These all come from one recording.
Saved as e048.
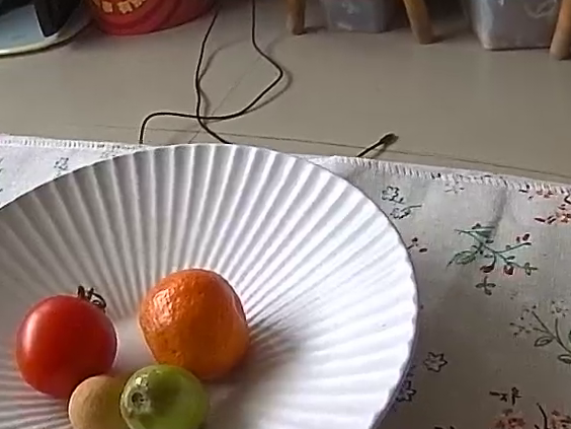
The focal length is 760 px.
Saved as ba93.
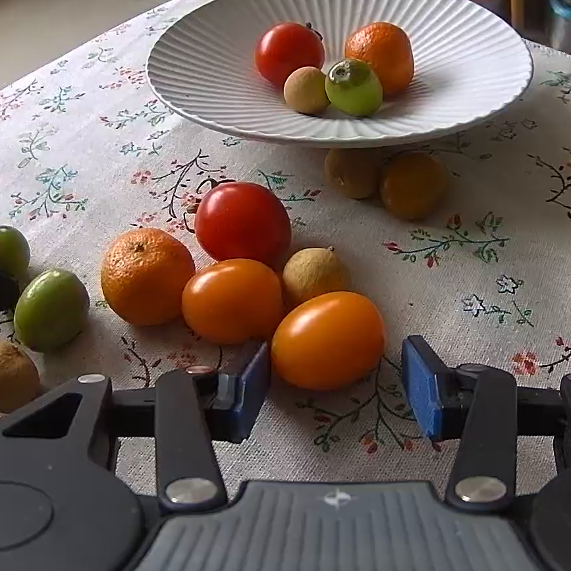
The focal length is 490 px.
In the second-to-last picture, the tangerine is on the left.
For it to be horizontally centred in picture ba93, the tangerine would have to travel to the right.
